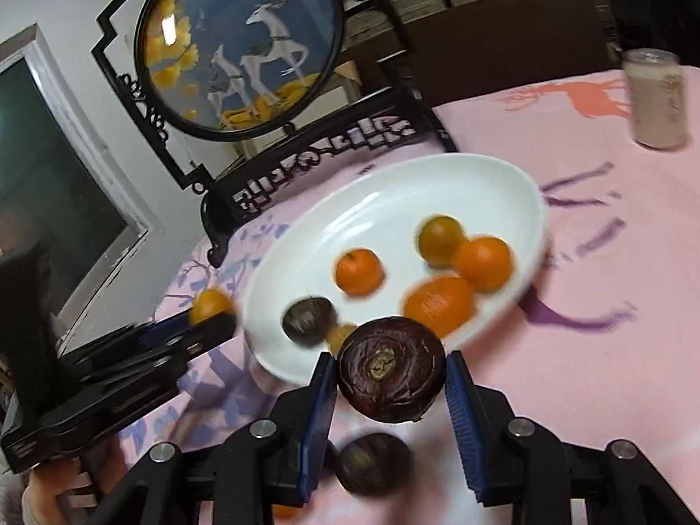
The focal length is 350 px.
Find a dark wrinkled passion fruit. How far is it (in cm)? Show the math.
Location: (393, 360)
Edge pixels: (391, 317), (391, 423)
Apparent span = 423 - 317 = 106 px
Physical span: about 3.9 cm
Depth = focal length * physical span / apparent span = 350 * 3.9 / 106 = 12.9 cm
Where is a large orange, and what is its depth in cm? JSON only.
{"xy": [441, 303], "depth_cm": 18.9}
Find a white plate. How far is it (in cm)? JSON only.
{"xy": [377, 213], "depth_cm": 35.7}
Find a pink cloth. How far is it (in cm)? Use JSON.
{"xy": [685, 321], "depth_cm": 14.7}
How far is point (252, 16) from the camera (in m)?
0.341
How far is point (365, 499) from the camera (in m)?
0.163
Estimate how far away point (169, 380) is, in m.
0.145
